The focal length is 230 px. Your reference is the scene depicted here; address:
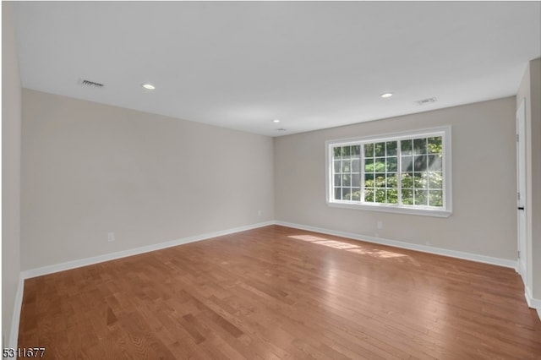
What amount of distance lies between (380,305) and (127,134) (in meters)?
4.28

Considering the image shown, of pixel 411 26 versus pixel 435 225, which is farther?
pixel 435 225

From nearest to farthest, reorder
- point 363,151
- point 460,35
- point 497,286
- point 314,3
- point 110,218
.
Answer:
point 314,3, point 460,35, point 497,286, point 110,218, point 363,151

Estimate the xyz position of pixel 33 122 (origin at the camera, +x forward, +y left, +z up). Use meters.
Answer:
(3.05, 3.09, 0.75)

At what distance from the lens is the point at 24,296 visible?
2.53 meters

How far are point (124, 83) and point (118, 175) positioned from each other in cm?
161

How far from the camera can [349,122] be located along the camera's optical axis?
4.83m

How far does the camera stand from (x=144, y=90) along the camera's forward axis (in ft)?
9.96

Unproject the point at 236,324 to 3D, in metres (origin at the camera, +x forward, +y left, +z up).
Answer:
(2.05, 0.30, -1.26)

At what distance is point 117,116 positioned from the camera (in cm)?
376

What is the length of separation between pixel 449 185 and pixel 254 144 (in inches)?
161

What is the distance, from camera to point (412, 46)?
2.03 meters

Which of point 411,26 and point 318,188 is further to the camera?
point 318,188

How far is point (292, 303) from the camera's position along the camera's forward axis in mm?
2367

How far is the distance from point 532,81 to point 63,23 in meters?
4.10

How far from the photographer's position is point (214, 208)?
5.09 meters

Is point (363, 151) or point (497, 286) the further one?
point (363, 151)

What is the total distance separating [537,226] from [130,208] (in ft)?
16.9

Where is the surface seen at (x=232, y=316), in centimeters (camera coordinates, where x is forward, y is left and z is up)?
(216, 35, -126)

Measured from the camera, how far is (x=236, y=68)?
2418 millimetres

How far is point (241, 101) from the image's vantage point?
349 cm

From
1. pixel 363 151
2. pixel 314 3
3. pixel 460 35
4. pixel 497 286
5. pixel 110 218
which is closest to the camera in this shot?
pixel 314 3

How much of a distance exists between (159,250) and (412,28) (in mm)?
4525
